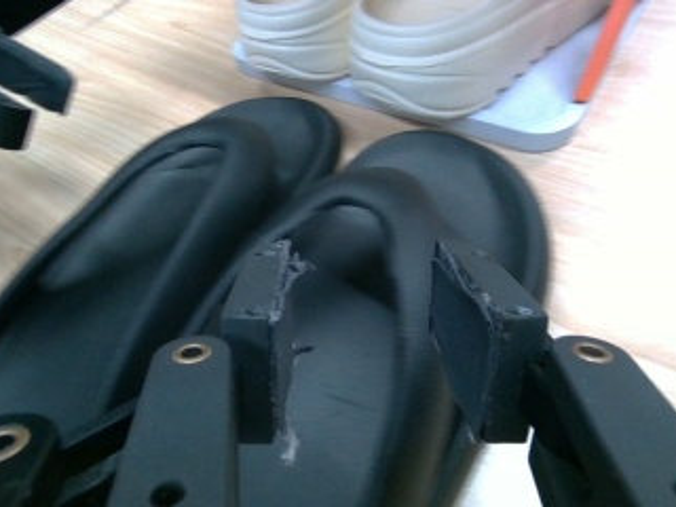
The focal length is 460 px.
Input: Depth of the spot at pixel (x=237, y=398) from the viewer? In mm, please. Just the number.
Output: 68
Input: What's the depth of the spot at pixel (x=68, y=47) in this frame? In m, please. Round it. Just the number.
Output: 0.41
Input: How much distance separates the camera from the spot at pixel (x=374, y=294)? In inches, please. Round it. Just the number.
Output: 8
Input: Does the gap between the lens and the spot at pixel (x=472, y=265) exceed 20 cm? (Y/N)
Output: N
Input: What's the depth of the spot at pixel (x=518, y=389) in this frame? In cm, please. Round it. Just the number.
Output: 8
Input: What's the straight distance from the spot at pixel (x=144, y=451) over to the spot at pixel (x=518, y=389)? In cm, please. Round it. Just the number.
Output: 6
